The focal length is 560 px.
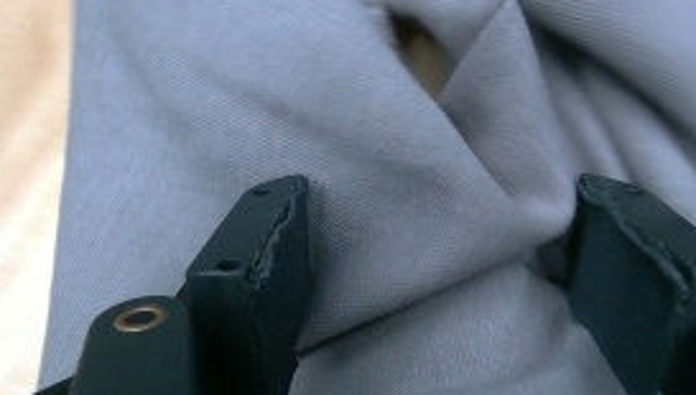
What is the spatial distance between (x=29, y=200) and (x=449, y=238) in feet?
0.320

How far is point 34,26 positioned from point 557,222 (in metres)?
0.134

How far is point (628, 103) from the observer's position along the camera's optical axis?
10.8 cm

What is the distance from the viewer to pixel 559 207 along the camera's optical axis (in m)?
0.092

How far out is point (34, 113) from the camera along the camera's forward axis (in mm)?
137

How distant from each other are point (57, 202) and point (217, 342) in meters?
0.061

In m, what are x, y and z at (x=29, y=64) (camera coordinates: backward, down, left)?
(-0.145, -0.032, 0.077)

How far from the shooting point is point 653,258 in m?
0.073

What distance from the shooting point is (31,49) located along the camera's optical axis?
0.480 feet

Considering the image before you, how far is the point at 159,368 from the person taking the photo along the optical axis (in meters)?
0.064

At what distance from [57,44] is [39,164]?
0.094 feet

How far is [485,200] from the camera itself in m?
0.092

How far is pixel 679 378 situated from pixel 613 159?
1.98 inches

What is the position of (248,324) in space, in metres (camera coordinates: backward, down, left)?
(-0.074, 0.017, 0.013)

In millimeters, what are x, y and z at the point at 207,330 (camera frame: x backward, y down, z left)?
(-75, 18, 19)

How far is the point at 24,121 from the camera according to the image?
0.460 feet

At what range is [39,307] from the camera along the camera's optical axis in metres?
0.120
